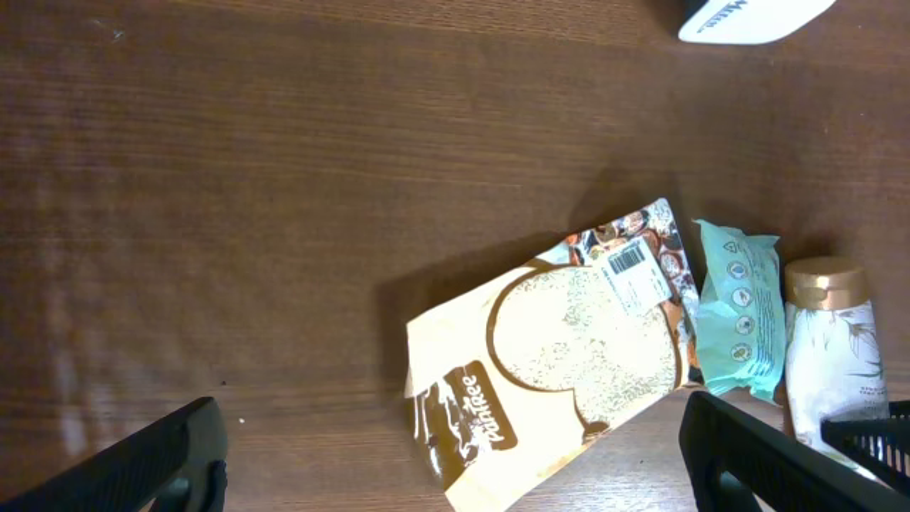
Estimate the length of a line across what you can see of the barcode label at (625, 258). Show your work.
Actual size: about 2.4 cm
Endpoints: (611, 266), (641, 251)
Apparent size = sqrt((641 - 611)^2 + (266 - 251)^2) = 34 px
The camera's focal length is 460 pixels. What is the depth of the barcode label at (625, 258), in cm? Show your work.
Distance = focal length * actual size / apparent size = 460 * 2.4 / 34 = 32.5 cm
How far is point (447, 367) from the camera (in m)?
0.306
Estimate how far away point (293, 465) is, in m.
0.319
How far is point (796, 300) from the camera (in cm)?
33.2
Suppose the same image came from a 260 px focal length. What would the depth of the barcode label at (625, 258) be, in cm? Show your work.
Distance = focal length * actual size / apparent size = 260 * 2.4 / 34 = 18.4 cm
